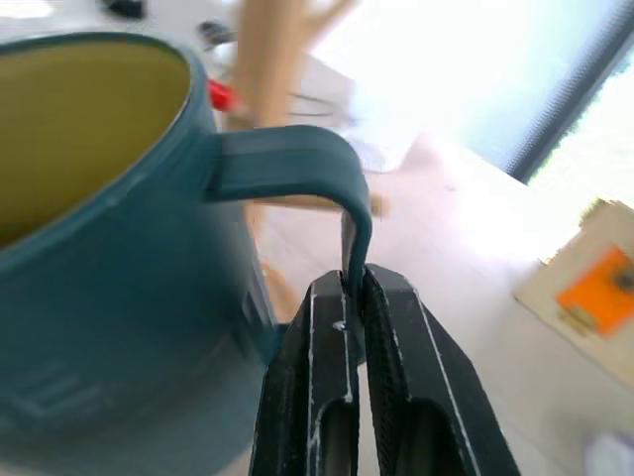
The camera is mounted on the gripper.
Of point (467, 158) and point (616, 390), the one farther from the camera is point (467, 158).
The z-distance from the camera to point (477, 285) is three hundred eighty-four millimetres.
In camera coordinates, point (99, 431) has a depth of eighty-two millimetres.
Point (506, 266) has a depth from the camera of four hundred nineteen millimetres.
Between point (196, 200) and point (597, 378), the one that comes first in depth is point (196, 200).
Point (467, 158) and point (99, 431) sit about five hundred ninety-eight millimetres from each other.
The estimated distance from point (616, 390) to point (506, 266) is one hundred forty-two millimetres.
